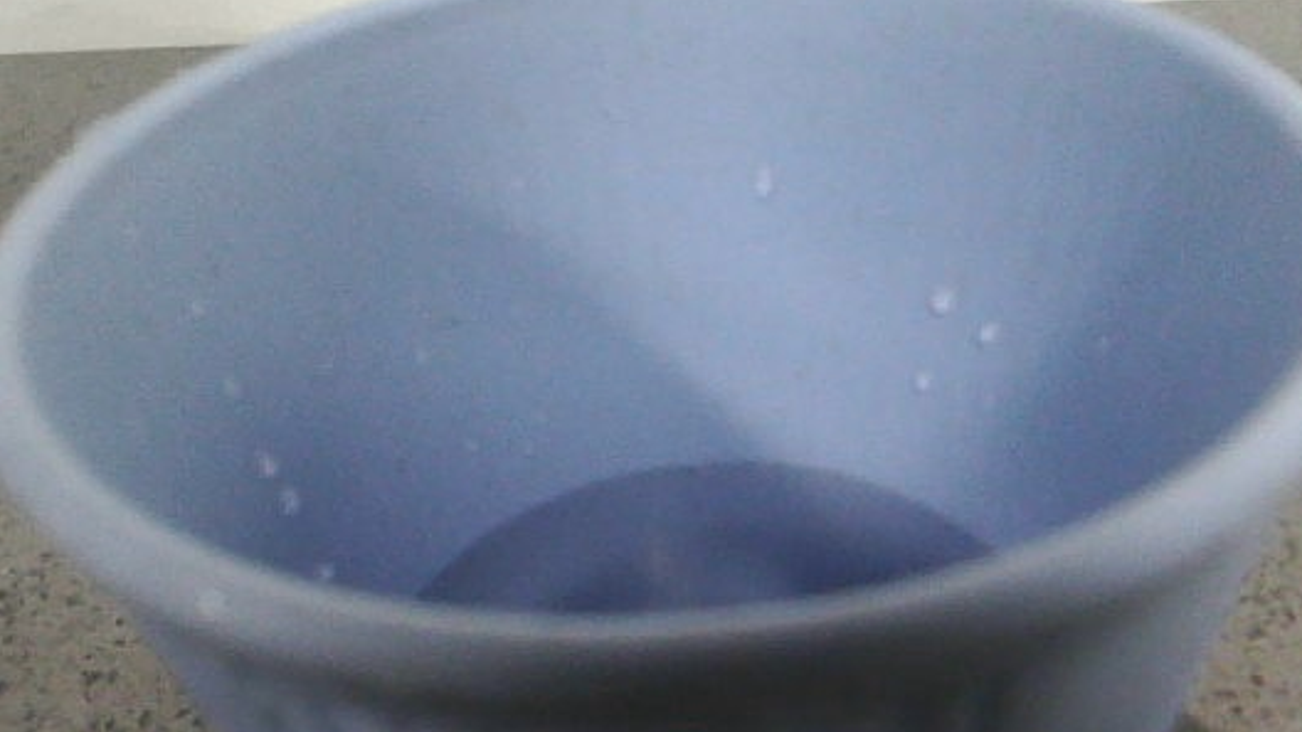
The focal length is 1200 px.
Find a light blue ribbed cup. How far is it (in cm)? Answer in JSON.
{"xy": [686, 486], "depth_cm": 12.3}
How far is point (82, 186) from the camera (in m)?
0.076
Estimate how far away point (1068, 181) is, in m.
0.096
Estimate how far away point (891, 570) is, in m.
0.116
